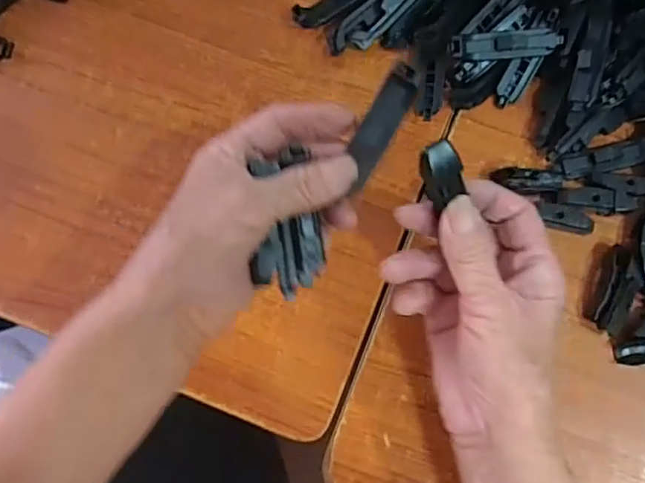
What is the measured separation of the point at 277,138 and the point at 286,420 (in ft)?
0.569

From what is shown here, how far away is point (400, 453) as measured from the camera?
0.341m

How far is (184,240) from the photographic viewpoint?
25.3 centimetres

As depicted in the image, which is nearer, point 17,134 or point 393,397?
point 393,397

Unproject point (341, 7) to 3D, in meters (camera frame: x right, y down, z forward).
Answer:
(0.014, -0.168, 0.403)

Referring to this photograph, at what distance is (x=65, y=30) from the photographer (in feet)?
1.397

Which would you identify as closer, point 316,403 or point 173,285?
point 173,285

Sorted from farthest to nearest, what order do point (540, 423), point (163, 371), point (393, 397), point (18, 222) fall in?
point (18, 222), point (393, 397), point (163, 371), point (540, 423)

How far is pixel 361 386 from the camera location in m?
0.347

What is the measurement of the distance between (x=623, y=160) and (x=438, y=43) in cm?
15.1

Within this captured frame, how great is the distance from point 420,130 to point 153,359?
235 millimetres

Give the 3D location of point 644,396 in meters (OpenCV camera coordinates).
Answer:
(0.203, 0.098, 0.342)

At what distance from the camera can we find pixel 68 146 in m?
0.403

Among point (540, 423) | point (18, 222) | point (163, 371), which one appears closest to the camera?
point (540, 423)

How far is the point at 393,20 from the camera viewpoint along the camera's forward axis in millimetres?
394

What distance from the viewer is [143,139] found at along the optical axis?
39.8cm

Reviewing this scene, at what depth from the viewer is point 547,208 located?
35.6 centimetres

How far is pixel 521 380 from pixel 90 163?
31.5 cm

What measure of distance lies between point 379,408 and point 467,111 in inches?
8.27

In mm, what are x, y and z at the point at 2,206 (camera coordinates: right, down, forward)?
(-216, -24, 395)

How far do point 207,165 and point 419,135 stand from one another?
0.561 ft

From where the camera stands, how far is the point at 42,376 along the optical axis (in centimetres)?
25.7

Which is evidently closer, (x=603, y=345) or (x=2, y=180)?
(x=603, y=345)
